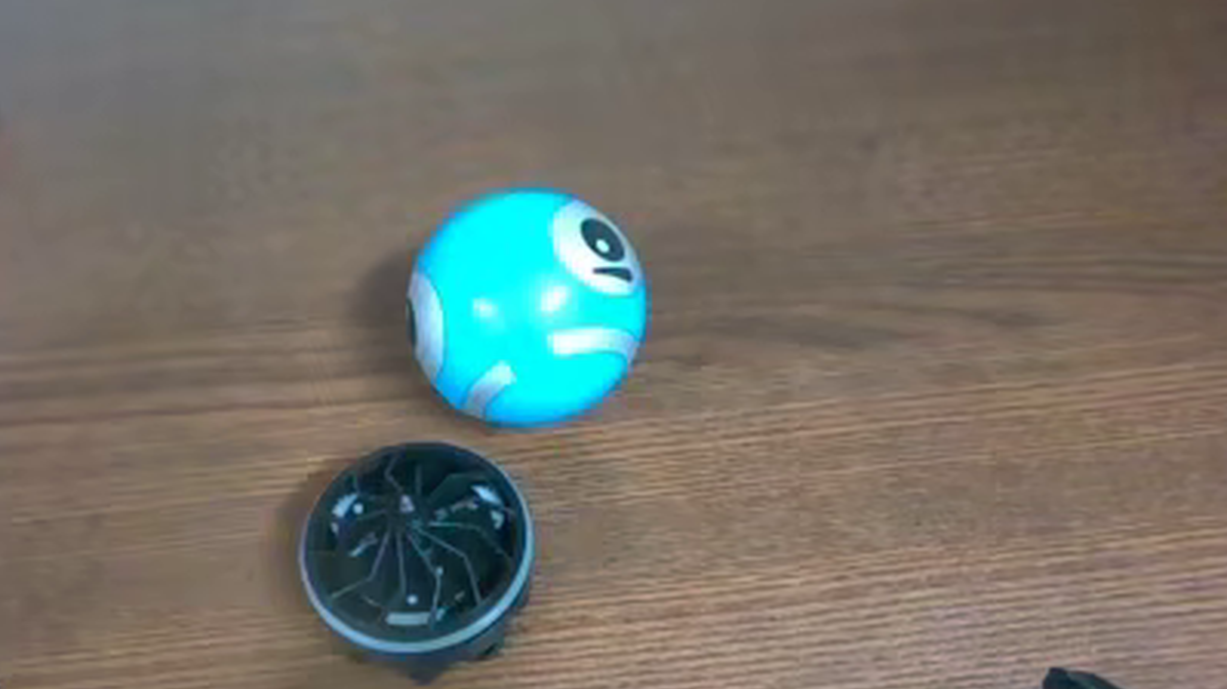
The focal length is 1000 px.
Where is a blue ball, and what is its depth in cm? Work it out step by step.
Position in the image: (527, 284)
Opposite edges: (410, 306), (644, 306)
Apparent size = 644 − 410 = 234 px
True size ≈ 5.7 cm
Depth = focal length × true size / apparent size = 1000 × 5.7 / 234 = 24.4 cm
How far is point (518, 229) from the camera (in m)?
0.238
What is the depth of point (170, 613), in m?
0.243
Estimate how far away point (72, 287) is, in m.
0.314
